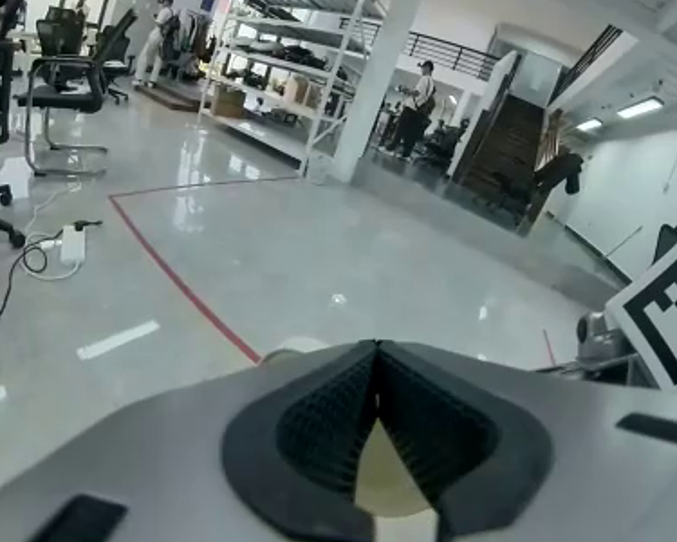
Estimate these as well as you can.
From the viewpoint of this shot, is the point at (253,46) under 3.6 m away? Write 1 for yes and 0 for no.
1
From the viewpoint of this shot, is the point at (241,46) under 5.3 m away? Write 1 for yes and 0 for no.
1
From the viewpoint of this shot, is the point at (324,317) under 2.4 m away? Write 1 for yes and 0 for no.
1
From the viewpoint of this shot, is the point at (161,15) under 1.6 m away? Write 1 for yes and 0 for no.
0
From the viewpoint of this shot, is the point at (150,380) under 0.9 m away? Write 1 for yes and 0 for no.
1
